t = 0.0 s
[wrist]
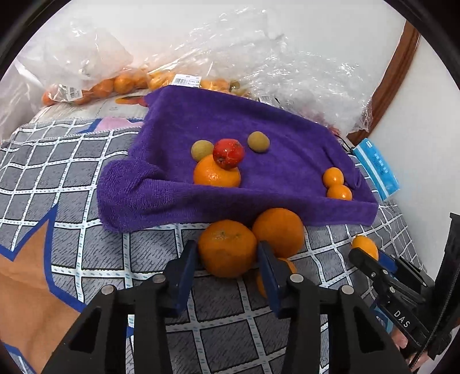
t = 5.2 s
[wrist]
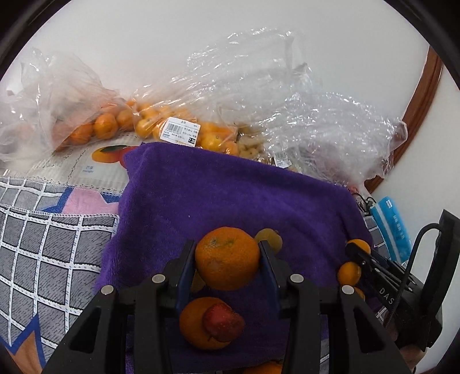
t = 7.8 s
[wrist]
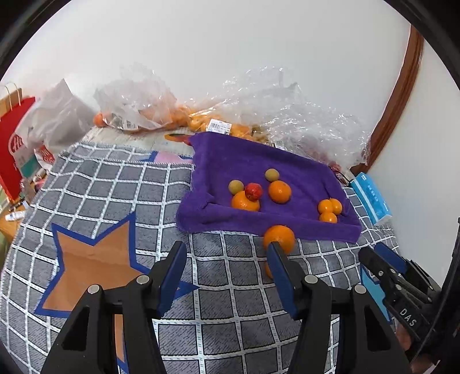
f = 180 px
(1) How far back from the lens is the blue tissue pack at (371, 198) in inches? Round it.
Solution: 15 inches
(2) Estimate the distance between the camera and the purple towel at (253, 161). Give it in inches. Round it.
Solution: 15 inches
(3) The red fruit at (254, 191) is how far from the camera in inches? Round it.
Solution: 9 inches
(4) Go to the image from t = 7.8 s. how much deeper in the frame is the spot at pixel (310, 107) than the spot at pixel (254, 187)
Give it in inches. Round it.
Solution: 5 inches
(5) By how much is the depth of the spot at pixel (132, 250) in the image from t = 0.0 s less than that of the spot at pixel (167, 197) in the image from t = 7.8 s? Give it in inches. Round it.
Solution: 5 inches
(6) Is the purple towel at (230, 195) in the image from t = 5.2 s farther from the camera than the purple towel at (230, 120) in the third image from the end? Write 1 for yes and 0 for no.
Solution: 0
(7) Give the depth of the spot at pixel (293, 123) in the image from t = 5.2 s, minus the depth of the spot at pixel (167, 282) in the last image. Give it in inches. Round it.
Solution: 7 inches
